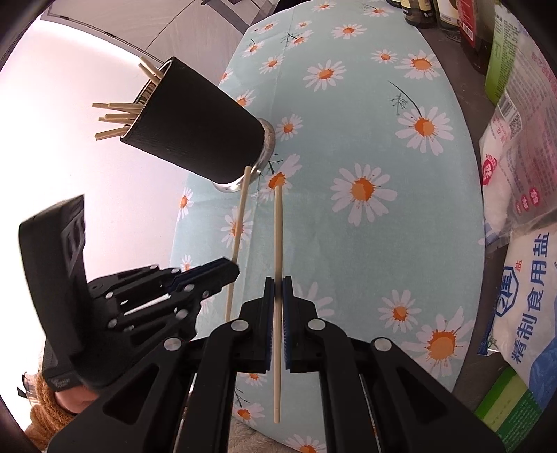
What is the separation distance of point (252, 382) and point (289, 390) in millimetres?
53

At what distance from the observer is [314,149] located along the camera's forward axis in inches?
8.88

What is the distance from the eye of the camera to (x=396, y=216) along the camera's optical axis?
0.167 m

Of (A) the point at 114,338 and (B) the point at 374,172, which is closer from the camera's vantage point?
(A) the point at 114,338

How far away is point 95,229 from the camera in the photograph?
3.145ft

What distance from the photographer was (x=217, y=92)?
18.8cm

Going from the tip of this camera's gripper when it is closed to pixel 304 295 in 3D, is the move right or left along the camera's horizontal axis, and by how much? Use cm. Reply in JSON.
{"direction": "right", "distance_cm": 2.6}

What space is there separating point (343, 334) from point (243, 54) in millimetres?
562

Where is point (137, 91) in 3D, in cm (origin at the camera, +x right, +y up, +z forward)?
(-96.2, 96.8, 100.9)

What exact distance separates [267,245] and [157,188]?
1.382 metres

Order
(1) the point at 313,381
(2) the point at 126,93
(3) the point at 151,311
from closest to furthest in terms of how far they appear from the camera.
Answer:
(3) the point at 151,311
(1) the point at 313,381
(2) the point at 126,93

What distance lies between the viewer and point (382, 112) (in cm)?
18.5

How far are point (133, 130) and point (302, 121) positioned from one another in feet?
0.638

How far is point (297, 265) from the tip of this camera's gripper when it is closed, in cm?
8.7

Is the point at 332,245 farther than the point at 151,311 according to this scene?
Yes

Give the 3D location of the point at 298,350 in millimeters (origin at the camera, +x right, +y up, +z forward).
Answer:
(8, -45, 71)

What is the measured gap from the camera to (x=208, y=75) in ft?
3.883

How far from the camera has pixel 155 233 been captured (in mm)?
1331

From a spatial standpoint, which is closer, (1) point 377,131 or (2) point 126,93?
(1) point 377,131

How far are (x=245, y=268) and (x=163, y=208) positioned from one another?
1.369 metres

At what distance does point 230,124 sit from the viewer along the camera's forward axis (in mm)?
209

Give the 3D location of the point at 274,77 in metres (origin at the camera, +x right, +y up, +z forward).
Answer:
(-0.003, 0.256, 0.290)

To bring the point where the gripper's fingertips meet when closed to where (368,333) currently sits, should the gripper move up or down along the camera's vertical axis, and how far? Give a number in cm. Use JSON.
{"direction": "down", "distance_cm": 5.3}

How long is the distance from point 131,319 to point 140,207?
54.90 inches

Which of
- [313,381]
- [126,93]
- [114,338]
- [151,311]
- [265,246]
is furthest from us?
[126,93]

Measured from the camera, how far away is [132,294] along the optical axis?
13.6 centimetres

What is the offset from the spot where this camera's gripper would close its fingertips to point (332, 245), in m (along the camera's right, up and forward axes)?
(0.052, 0.023, 0.068)
